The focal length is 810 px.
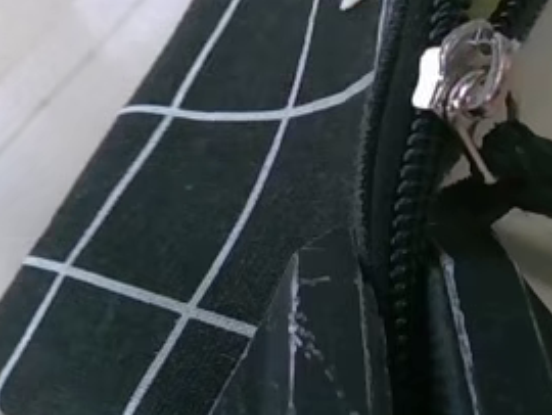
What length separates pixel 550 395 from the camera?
0.06m

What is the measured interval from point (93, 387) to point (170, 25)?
0.10 metres

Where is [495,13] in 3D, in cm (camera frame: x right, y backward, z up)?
(2.3, -8.3, 2.0)

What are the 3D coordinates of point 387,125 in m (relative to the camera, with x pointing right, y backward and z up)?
(0.011, -0.080, 0.008)

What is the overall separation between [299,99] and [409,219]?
0.220 feet

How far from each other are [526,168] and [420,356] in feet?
0.07

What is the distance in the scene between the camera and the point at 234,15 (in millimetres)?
176

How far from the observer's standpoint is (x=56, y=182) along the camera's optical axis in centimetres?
18.4

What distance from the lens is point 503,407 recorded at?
0.06m

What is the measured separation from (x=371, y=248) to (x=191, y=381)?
0.179ft

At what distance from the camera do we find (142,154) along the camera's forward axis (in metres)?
0.17

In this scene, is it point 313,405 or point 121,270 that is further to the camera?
point 121,270

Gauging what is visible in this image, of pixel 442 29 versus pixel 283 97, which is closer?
pixel 442 29

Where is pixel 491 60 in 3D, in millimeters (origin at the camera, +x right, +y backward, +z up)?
(20, -75, 14)

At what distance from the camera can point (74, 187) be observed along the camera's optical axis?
17.4cm

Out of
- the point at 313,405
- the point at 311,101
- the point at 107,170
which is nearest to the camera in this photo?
the point at 313,405

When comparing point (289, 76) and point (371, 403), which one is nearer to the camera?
point (371, 403)

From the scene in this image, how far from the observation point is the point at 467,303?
69mm

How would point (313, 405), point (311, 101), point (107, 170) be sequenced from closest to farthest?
point (313, 405), point (311, 101), point (107, 170)

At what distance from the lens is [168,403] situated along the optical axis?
0.409 feet

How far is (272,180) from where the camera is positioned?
0.13 metres
